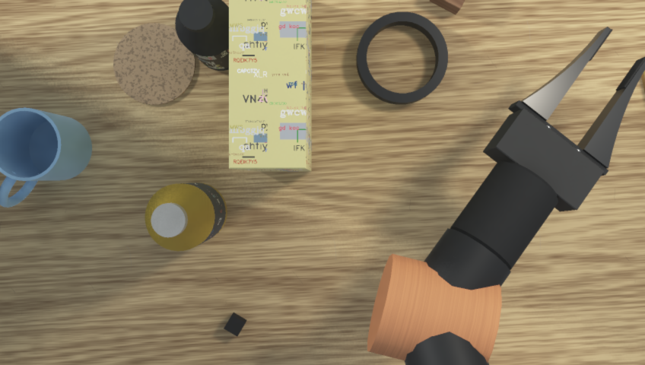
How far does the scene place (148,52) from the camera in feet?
2.871

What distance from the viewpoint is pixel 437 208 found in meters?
0.880

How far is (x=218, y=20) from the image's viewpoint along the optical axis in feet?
2.397

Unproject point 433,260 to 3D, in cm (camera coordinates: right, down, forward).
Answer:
(9.5, 6.7, 69.4)

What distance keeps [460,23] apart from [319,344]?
1.248 feet

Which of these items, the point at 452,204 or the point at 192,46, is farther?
the point at 452,204

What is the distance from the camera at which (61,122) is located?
80.6 centimetres

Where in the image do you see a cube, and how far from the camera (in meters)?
[235,324], 0.864 meters

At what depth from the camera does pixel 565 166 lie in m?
0.712

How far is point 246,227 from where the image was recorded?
880 mm

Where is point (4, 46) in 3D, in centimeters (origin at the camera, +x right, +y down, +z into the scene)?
(-34.4, -14.8, 87.9)

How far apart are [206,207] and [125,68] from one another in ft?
0.708

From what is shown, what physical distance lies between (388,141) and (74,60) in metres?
0.352

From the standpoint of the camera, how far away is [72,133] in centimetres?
81.9

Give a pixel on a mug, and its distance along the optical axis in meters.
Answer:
[39,150], 0.876 meters

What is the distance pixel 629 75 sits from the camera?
743 mm

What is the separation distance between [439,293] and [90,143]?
424 mm

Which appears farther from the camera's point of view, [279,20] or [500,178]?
[500,178]

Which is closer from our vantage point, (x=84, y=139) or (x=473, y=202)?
(x=473, y=202)
